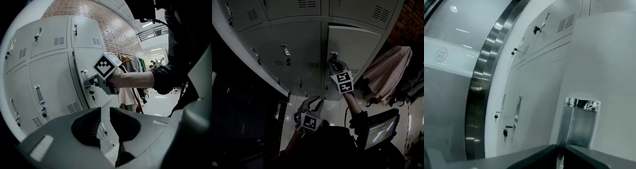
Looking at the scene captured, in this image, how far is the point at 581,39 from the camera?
0.16 metres

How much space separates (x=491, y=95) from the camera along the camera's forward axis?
0.65 metres

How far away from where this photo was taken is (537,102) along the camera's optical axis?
0.778 feet

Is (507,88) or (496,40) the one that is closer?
(507,88)

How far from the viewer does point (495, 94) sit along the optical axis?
663 mm

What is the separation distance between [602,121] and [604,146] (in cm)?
3.3

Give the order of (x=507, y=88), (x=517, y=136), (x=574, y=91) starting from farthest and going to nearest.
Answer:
(x=507, y=88), (x=517, y=136), (x=574, y=91)

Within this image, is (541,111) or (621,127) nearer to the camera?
(621,127)

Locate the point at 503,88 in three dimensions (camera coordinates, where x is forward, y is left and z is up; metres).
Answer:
(0.683, 0.195, -0.029)

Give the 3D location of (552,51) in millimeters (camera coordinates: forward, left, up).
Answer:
(250, -60, 97)

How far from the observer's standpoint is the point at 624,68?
0.07 meters

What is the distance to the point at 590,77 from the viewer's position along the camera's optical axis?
4.68 inches

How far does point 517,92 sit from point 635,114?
390 mm

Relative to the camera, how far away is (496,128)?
63.7cm

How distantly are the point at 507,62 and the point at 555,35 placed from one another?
50.4 cm

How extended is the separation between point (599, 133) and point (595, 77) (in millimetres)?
85

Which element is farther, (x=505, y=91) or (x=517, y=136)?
(x=505, y=91)

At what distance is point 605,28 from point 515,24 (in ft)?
2.60

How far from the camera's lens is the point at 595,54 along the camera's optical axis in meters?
0.12

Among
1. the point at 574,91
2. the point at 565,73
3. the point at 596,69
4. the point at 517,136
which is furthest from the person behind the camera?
the point at 517,136

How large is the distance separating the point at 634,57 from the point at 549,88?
0.17 m

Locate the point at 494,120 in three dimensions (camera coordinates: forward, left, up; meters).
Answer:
(0.641, 0.277, -0.256)

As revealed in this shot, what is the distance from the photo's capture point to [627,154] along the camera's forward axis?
3.6cm
